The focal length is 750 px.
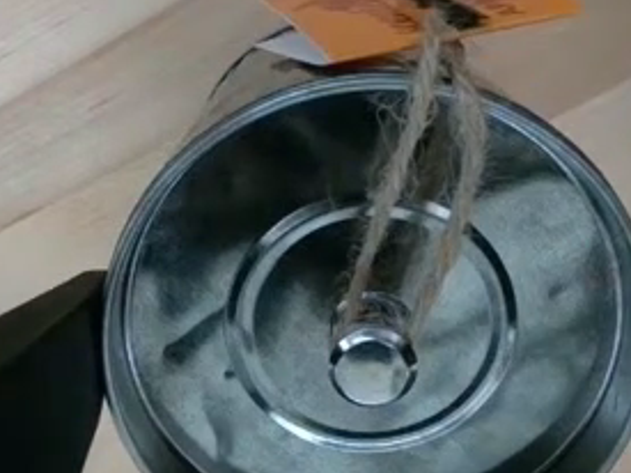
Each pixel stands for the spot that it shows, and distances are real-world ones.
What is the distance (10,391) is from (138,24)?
0.15 meters

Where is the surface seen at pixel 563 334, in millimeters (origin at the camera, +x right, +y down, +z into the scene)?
(35, 13, 106)

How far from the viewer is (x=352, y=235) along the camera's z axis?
100 millimetres

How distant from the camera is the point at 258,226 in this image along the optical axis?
0.10m

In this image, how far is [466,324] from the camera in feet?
0.34

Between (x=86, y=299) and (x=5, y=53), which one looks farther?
(x=5, y=53)

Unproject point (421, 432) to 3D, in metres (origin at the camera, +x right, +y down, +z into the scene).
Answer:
(0.015, 0.028, 0.109)

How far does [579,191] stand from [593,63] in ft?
0.44

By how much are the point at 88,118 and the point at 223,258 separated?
12.5 cm

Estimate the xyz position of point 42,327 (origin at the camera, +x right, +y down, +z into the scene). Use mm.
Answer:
(-31, 10, 84)

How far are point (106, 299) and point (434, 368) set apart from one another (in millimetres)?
46

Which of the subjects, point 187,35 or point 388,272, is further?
point 187,35

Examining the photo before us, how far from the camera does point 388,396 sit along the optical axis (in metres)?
0.10

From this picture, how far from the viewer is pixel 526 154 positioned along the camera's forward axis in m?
0.10

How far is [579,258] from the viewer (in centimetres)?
10.3

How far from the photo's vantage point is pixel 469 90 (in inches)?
3.80

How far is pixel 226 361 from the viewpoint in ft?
0.35

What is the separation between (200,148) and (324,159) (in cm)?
1.6

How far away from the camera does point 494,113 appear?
0.10 meters

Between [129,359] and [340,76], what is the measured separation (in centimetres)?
4.8

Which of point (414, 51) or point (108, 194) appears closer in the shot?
point (414, 51)
